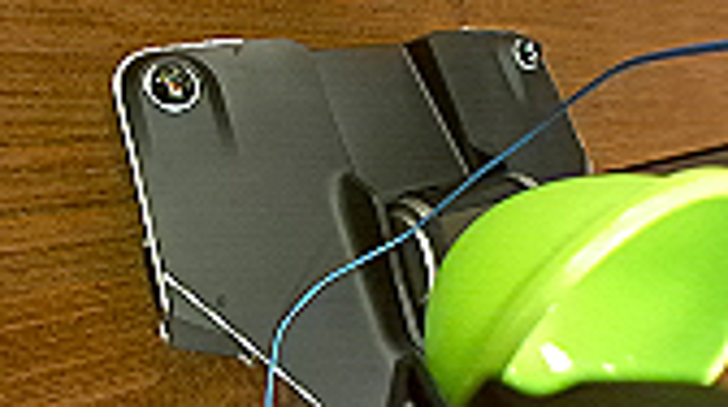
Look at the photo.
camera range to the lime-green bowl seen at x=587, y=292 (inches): 6.0
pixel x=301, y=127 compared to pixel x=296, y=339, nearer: pixel x=296, y=339
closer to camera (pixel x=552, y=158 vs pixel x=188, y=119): pixel x=188, y=119
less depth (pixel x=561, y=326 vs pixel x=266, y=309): pixel x=561, y=326
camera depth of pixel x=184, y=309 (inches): 15.2
